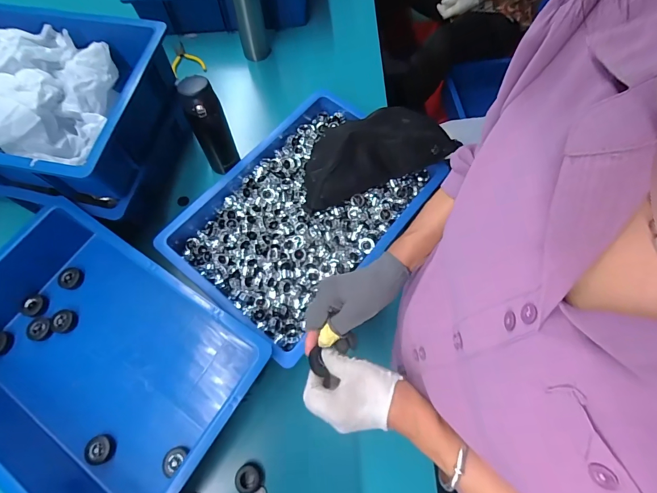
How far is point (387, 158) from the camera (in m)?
0.59
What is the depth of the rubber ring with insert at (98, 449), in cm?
53.2
